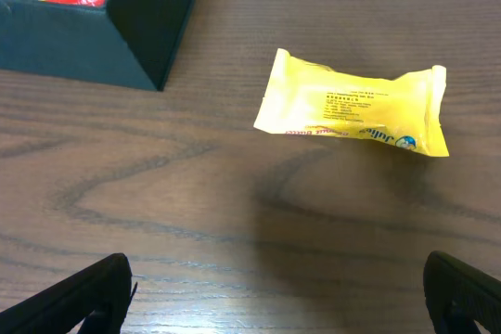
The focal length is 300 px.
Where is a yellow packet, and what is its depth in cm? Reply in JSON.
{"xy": [322, 102], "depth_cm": 20.3}
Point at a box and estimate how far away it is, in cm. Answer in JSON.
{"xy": [107, 43], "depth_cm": 18.8}
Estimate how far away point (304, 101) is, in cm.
20.6
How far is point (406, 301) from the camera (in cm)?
18.2
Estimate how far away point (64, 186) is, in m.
0.209
